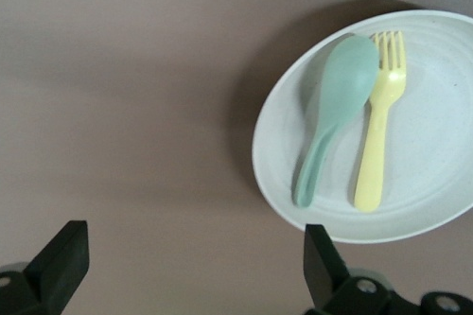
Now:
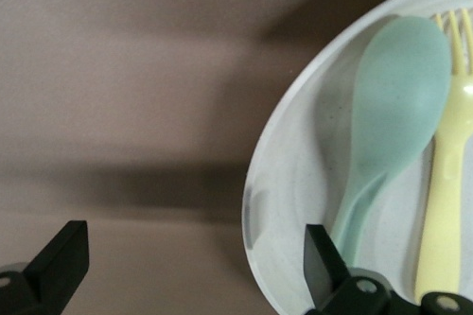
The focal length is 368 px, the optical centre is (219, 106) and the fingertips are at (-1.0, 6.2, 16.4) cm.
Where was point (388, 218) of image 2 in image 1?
[341, 152]
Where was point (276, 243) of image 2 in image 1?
[271, 163]
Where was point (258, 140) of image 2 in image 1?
[265, 100]
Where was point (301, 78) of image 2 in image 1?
[294, 65]
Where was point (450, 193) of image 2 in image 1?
[378, 139]
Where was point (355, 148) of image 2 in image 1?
[321, 108]
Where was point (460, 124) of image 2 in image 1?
[386, 97]
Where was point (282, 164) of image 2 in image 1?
[278, 114]
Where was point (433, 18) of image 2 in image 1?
[373, 36]
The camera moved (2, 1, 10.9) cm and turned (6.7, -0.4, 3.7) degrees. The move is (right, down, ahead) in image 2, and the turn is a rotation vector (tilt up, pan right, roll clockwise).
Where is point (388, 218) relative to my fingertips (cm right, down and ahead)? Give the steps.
In image 1: (341, 152)
Lens distortion: small
Corrected for the turn = (341, 152) rotated by (-6.7, 0.4, -3.7) degrees = (351, 188)
Disparity in x = 351 − 388 = -37 px
Pixels from centre = 351 − 219 = 132 px
Depth = (focal length × move right − pixels from centre × move ahead) ÷ disparity = (368 × 2 − 132 × 10.9) ÷ (-37) = (736 − 1438.8) ÷ (-37) = -702.8 ÷ (-37) = 19.0 cm
Right of the camera = (x − centre x) × depth ÷ focal length = (388 − 219) × 19.0 ÷ 368 = 8.7 cm
Down from the camera = (y − centre y) × depth ÷ focal length = (218 − 106) × 19.0 ÷ 368 = 5.8 cm
From the fingertips = (right, down, depth) − fingertips = (8.7, 5.8, 19.0) − (-1.0, 6.2, 16.4) = (9.7, -0.4, 2.6) cm
Between the fingers? no
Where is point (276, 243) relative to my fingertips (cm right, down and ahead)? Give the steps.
In image 1: (271, 163)
Lens distortion: small
Corrected for the turn = (271, 163) rotated by (-6.7, 0.4, -3.7) degrees = (280, 204)
Disparity in y = 204 − 243 = -39 px
Pixels from centre = 204 − 106 = 98 px
Depth = (focal length × move down − pixels from centre × move ahead) ÷ disparity = (368 × 1 − 98 × 10.9) ÷ (-39) = (368 − 1068.2) ÷ (-39) = -700.2 ÷ (-39) = 18.0 cm
Right of the camera = (x − centre x) × depth ÷ focal length = (276 − 219) × 18.0 ÷ 368 = 2.8 cm
Down from the camera = (y − centre y) × depth ÷ focal length = (243 − 106) × 18.0 ÷ 368 = 6.7 cm
From the fingertips = (right, down, depth) − fingertips = (2.8, 6.7, 18.0) − (-1.0, 6.2, 16.4) = (3.8, 0.5, 1.6) cm
Between the fingers? no
